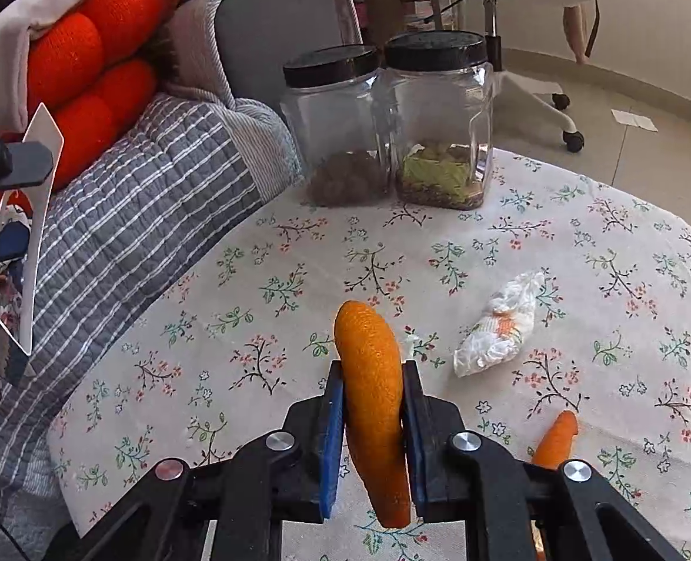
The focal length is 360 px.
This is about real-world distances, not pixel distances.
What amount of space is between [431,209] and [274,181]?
7.41 inches

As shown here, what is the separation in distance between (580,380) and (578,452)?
0.169 ft

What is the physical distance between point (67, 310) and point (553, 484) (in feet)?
1.296

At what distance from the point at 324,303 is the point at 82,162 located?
13.82 inches

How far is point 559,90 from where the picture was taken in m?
0.962

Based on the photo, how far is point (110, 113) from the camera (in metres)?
0.353

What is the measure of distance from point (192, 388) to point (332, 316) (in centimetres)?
13.1

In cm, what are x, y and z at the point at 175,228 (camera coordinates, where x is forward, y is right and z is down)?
(35.4, -18.1, -5.5)

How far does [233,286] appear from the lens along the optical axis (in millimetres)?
337

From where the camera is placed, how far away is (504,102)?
36.43 inches

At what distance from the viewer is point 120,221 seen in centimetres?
30.6

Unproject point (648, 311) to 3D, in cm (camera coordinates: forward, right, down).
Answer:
(21.5, 24.1, 2.4)

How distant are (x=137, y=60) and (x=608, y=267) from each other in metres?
0.608

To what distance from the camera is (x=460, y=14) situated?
49.98 inches

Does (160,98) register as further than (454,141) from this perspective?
Yes

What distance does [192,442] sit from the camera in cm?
23.8

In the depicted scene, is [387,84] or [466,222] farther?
[466,222]

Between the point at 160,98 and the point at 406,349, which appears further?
the point at 160,98

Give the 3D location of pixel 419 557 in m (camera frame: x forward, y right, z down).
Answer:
(0.159, 0.038, 0.158)

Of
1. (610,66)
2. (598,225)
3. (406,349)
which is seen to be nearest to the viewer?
(406,349)

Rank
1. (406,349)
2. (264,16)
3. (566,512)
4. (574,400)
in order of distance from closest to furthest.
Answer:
(566,512) < (574,400) < (406,349) < (264,16)

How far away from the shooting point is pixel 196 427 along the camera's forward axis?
0.808 feet

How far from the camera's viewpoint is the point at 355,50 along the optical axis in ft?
0.977
